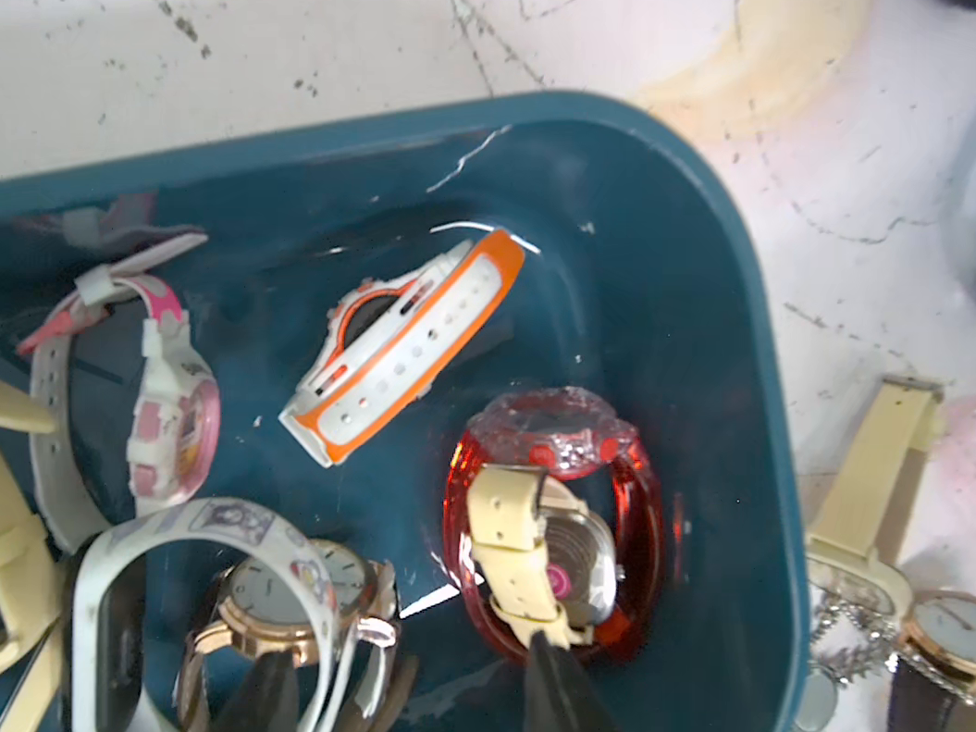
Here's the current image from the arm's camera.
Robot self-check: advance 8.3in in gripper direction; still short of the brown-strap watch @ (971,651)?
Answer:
Nope.
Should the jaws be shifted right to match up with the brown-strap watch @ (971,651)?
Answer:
Yep.
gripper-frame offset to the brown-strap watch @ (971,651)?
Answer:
7.8in to the right, 4.1in down, 3.4in forward.
